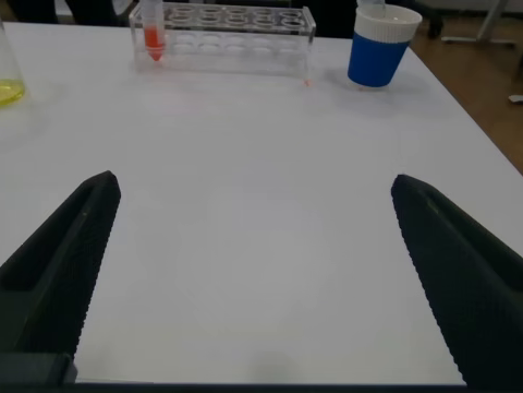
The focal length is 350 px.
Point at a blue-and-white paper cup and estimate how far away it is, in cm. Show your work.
Pixel: (382, 34)
Opposite edges: (353, 42), (405, 49)
Size in the image = √((405 − 353)² + (49 − 42)²) = 52 px
True size ≈ 6.3 cm
Distance from the camera = focal length × true size / size in the image = 350 × 6.3 / 52 = 42.4 cm
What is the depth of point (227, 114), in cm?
42.5
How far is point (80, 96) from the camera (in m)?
0.445
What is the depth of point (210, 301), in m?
0.247
